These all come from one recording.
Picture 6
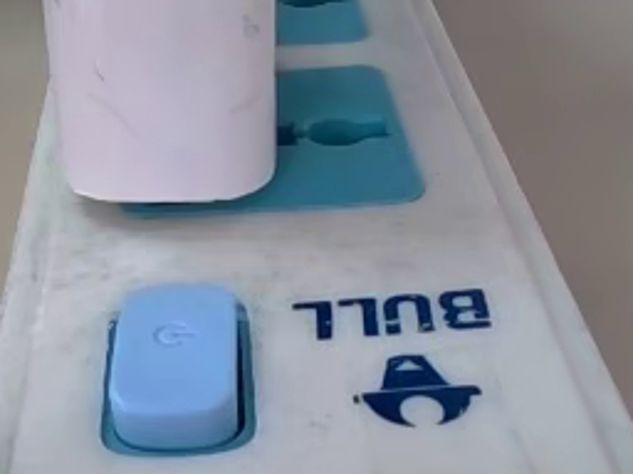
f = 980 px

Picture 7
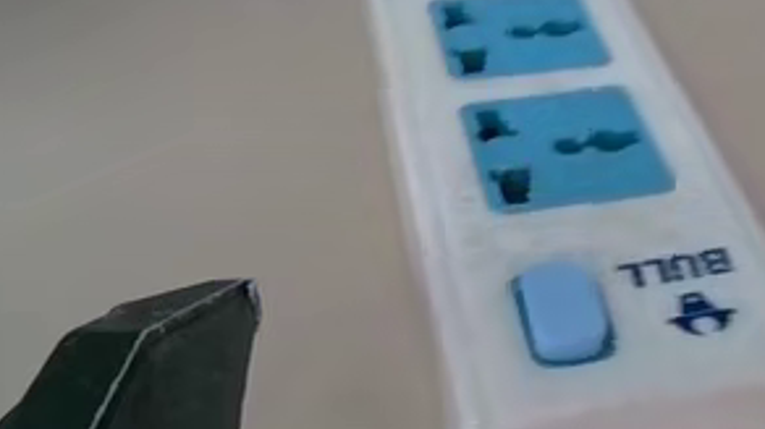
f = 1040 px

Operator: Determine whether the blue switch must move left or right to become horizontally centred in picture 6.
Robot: right
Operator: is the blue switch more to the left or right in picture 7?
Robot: right
